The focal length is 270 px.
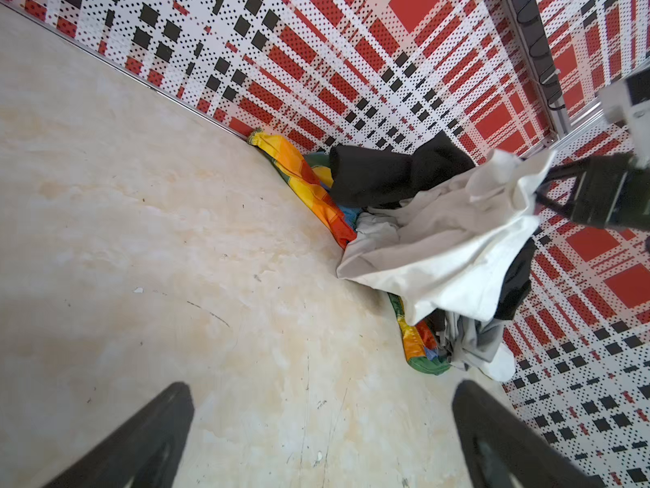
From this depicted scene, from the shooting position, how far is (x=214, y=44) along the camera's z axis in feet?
1.42

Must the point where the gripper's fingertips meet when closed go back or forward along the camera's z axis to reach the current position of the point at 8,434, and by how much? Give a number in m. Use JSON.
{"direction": "forward", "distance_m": 0.057}

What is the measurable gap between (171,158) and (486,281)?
0.43 metres

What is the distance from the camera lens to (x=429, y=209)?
0.42 meters

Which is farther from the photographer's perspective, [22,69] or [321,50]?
[321,50]

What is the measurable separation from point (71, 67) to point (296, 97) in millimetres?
332

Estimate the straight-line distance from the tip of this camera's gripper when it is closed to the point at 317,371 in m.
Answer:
0.24

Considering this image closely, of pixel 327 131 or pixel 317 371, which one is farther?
pixel 327 131

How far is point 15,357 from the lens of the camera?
6.62 inches

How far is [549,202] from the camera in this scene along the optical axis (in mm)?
315

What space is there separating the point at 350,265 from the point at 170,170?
0.29m

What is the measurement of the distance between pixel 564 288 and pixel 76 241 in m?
0.92

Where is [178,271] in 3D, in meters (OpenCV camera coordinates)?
(-0.147, 0.026, 0.274)

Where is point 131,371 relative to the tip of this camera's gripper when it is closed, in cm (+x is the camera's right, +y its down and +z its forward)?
(-14.3, 3.9, 10.9)

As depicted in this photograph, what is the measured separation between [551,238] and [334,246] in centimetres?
60.5

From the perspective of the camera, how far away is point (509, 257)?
1.114ft

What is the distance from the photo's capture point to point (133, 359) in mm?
209

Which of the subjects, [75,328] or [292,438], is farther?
[292,438]

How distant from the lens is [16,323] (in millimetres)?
177

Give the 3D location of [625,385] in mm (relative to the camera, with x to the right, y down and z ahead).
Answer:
(617, 271, 569)

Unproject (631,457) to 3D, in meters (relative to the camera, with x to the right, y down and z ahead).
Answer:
(0.599, 0.390, 0.543)

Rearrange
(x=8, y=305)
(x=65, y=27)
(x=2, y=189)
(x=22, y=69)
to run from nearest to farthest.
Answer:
(x=8, y=305)
(x=2, y=189)
(x=22, y=69)
(x=65, y=27)

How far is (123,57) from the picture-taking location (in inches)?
16.28

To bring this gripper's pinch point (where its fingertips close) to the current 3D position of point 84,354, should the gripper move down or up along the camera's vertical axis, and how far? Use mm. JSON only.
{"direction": "down", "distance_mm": 22}

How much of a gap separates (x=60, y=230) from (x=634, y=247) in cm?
97.5

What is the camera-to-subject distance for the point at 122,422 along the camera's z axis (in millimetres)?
185

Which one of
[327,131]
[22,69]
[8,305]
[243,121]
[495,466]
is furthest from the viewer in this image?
[327,131]
